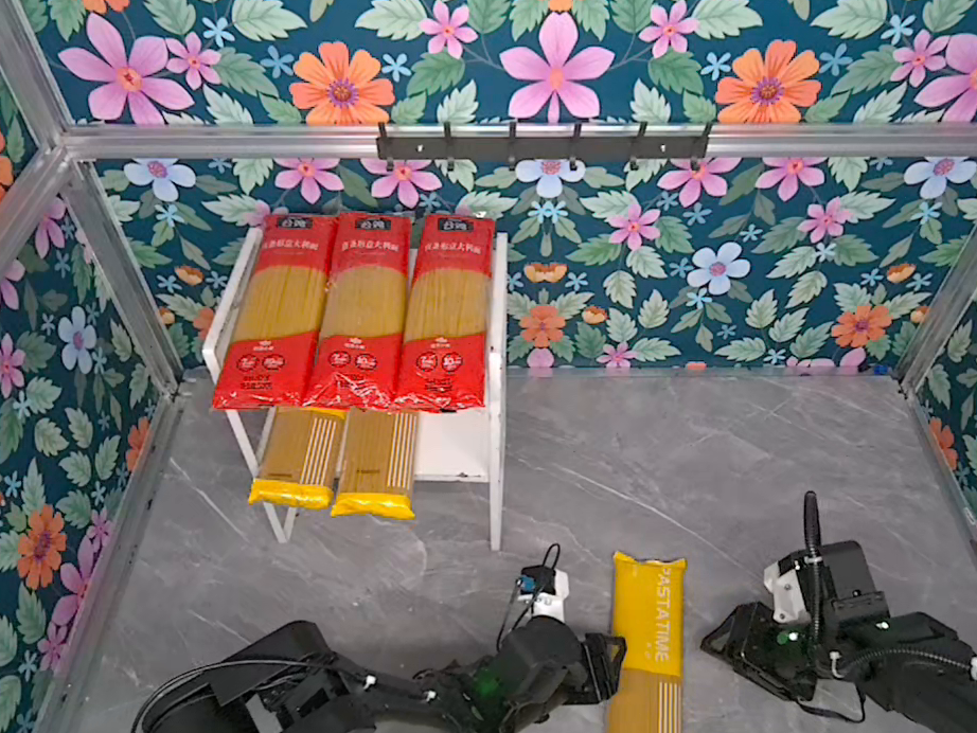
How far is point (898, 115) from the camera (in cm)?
94.0
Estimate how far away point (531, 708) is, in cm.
74.3
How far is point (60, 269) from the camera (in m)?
0.997
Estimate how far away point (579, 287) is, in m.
1.147
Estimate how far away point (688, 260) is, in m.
1.114
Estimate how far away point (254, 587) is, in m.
1.004
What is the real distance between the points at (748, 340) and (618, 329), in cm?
21.2
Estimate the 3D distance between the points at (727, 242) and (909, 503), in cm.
44.6
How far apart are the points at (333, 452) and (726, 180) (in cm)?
61.6
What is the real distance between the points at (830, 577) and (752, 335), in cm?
60.0
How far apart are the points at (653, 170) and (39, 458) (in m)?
0.853
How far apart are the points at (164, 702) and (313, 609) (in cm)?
49.1
